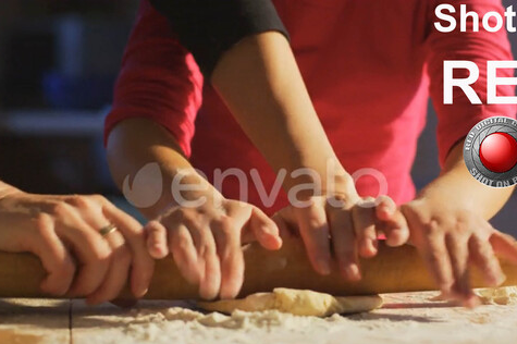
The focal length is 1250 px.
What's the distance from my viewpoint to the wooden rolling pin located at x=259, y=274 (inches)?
Approx. 37.7 inches
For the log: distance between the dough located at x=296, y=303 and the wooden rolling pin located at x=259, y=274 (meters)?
Approx. 0.052 meters
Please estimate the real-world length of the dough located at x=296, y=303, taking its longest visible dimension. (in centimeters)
Approx. 13.5 centimeters
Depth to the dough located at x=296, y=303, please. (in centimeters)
Approx. 91.6 centimeters
